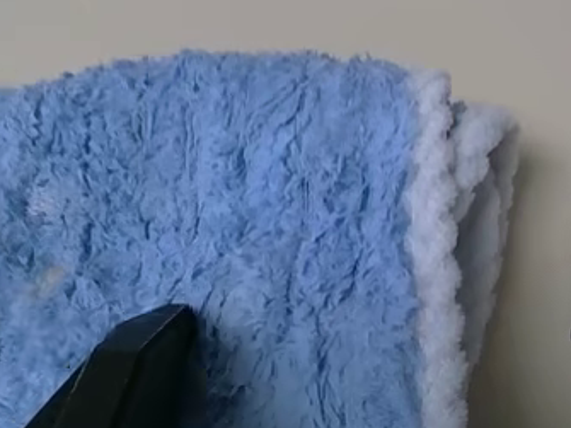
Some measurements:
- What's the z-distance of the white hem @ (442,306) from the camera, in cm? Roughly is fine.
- Around 11 centimeters
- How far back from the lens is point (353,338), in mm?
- Around 108 millimeters
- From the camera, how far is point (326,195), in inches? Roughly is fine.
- Around 5 inches
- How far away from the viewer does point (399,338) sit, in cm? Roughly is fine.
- Around 11 centimeters
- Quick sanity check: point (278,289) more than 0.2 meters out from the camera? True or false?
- False
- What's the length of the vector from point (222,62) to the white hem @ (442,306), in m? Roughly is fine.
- Around 0.07 meters
